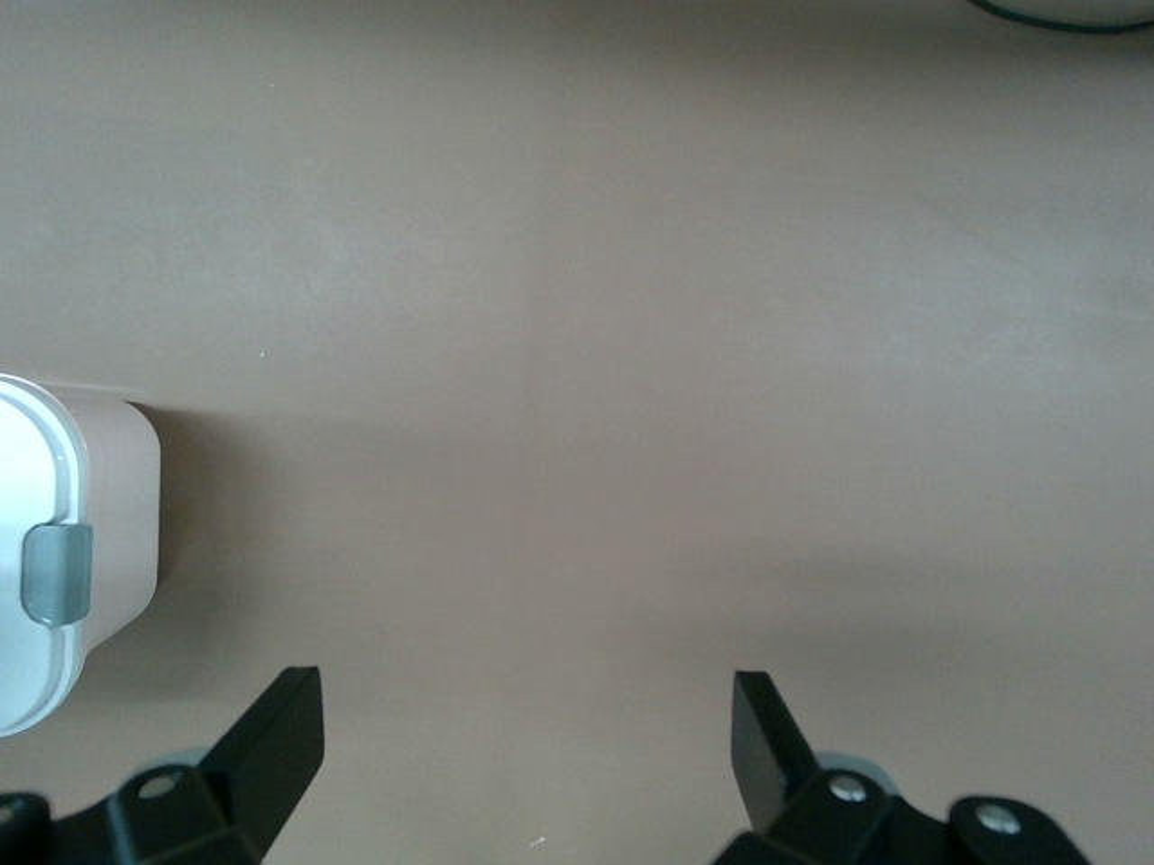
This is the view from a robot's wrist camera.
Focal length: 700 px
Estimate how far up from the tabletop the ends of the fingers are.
0.436m.
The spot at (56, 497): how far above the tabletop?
0.148m.
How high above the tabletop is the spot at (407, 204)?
0.000m.
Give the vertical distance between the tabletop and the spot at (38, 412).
0.141m.
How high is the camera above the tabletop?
0.594m.
